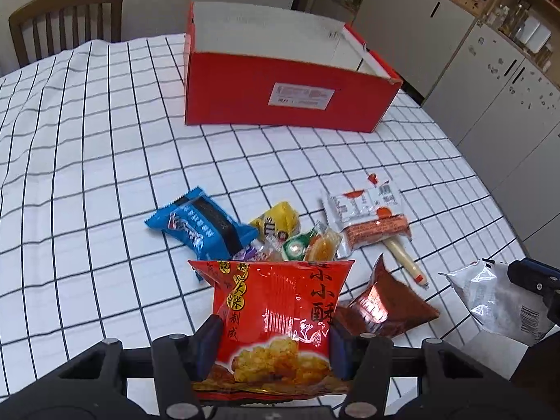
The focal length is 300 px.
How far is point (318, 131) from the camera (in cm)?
39.5
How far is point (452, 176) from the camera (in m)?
0.435
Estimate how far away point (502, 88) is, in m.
1.247
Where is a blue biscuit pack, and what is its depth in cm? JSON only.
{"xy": [193, 219], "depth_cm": 24.7}
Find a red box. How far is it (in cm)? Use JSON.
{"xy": [258, 65], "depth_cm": 28.3}
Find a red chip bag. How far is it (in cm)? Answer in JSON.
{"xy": [276, 308], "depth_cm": 13.5}
